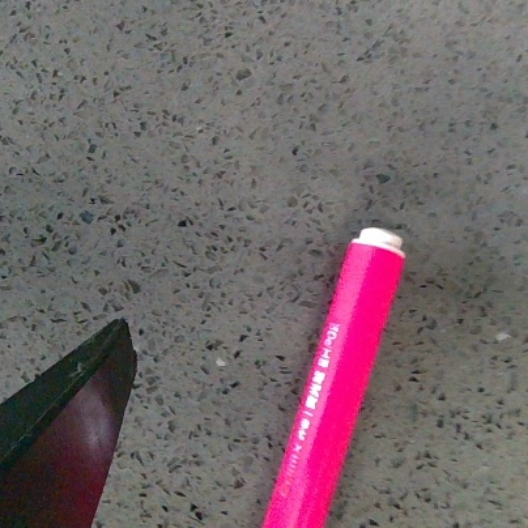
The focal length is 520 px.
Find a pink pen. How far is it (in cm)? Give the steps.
Position in the image: (370, 273)
Opposite edges: (310, 374), (365, 391)
Apparent size = sqrt((365 - 310)^2 + (391 - 374)^2) = 58 px
Actual size: about 1.5 cm
Distance from the camera = focal length * actual size / apparent size = 520 * 1.5 / 58 = 13.4 cm
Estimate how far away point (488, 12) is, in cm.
16.3
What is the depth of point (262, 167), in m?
0.152
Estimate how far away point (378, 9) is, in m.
0.162
